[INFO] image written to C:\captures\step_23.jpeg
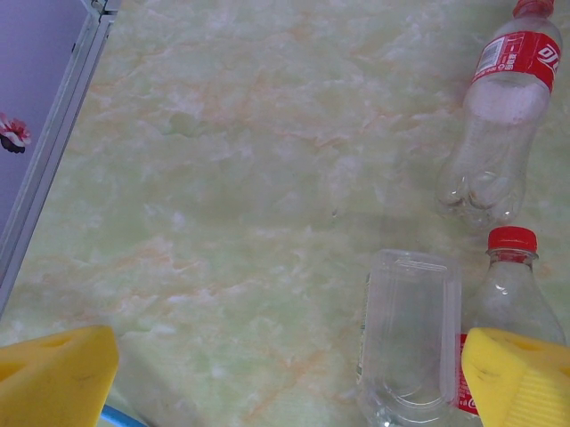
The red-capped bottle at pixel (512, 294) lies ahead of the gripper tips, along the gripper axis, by 11 cm.
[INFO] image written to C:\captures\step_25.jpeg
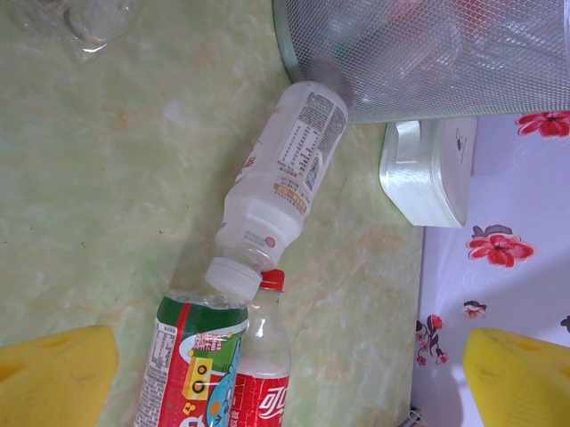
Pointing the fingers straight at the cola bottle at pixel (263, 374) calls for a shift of 2 cm left and 16 cm down.
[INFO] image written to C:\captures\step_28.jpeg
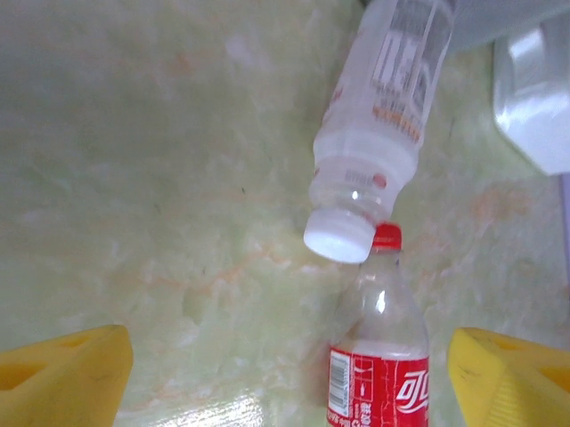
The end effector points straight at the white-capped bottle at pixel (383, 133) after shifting 5 cm right and 1 cm up.
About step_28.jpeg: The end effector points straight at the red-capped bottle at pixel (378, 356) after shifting 5 cm right and 10 cm down.
